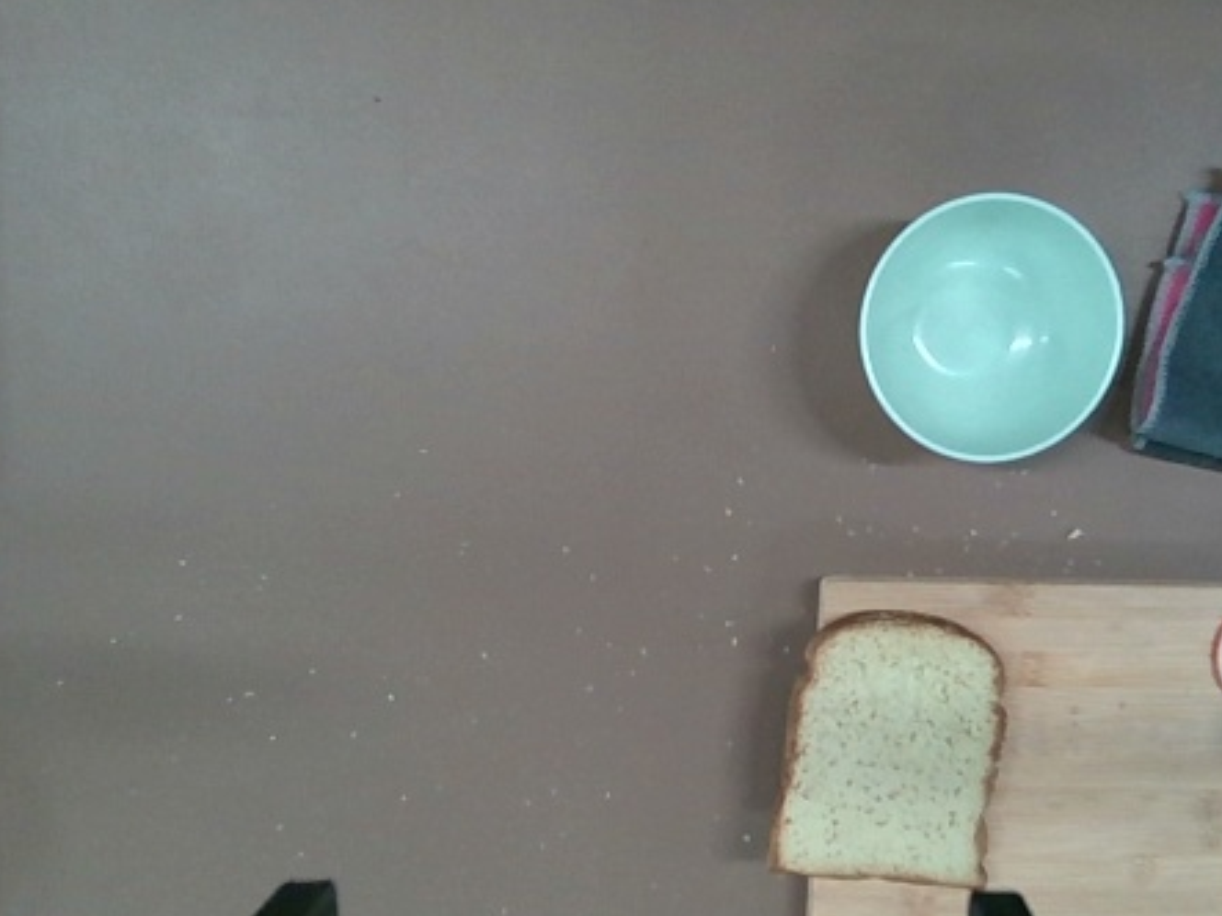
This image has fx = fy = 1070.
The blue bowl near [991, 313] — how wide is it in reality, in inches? I'd say 4.7in.
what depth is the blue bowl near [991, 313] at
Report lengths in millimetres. The blue bowl near [991, 313] sits about 518mm away.
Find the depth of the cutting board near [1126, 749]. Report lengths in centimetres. It's about 55.9cm away.
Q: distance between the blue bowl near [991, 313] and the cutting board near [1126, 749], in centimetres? Best guess: 23.9cm.
